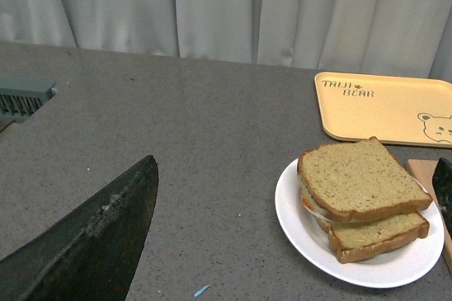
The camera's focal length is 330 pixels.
How much reach is still needed along the approach axis to get level with the plate at x=396, y=268, in centimeters?
13.3

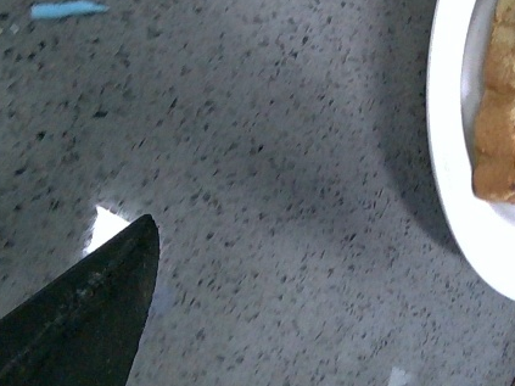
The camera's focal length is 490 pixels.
How much reach is still needed along the approach axis to get level with the plate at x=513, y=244, in centimeters?
7.3

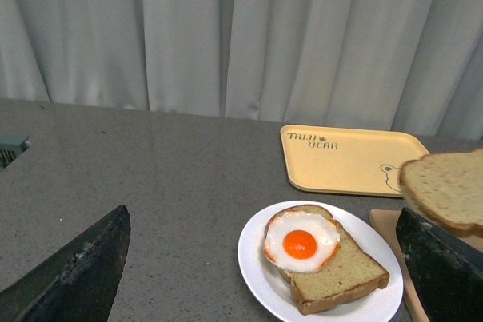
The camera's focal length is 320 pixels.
How much reach is still needed along the approach axis to get level with the plate at x=357, y=318, in centimeters?
12.8

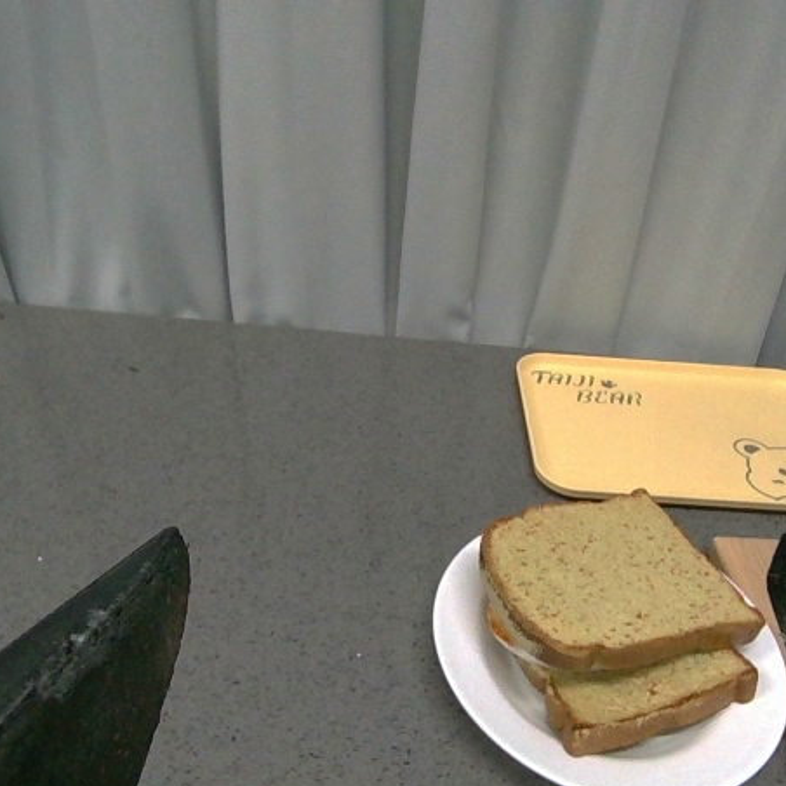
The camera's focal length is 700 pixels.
How much reach is still needed along the approach axis to get level with the plate at x=691, y=766, in centimeters?
13.4

